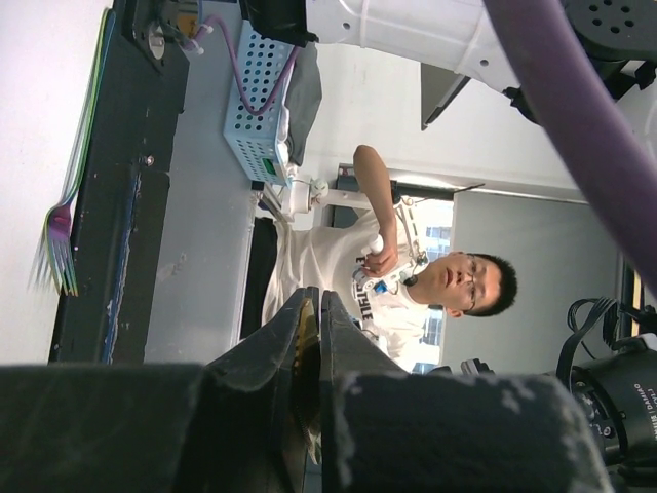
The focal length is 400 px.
(1) dist the spot at pixel column 78, row 376 to the spot at pixel column 32, row 381, in metres?
Solution: 0.004 m.
(2) how far away is the spot at pixel column 117, row 105 from the camera in this shot
A. 0.702 m
B. 0.319 m
C. 0.145 m
Solution: B
(3) How far off is the spot at pixel column 417, row 194 from whoever took this picture?
A. 11.991 m
B. 5.487 m
C. 2.510 m
Solution: C
(4) Tell me how far into the scene the spot at pixel column 149, row 51 sits, measured from the camera.
A. 0.637 m
B. 2.118 m
C. 0.349 m
D. 1.161 m
Solution: C
(5) Estimate the true distance between the spot at pixel column 293, row 120 and the spot at pixel column 417, row 194.
A. 1.035 m
B. 1.999 m
Solution: B
(6) Does the spot at pixel column 536, row 137 sit beyond the 2 m mark from the camera?
A. Yes
B. No
Solution: A
(7) How far back from the lens is the spot at pixel column 293, row 120?
A. 0.284 m
B. 0.063 m
C. 0.133 m
D. 0.605 m
Solution: D
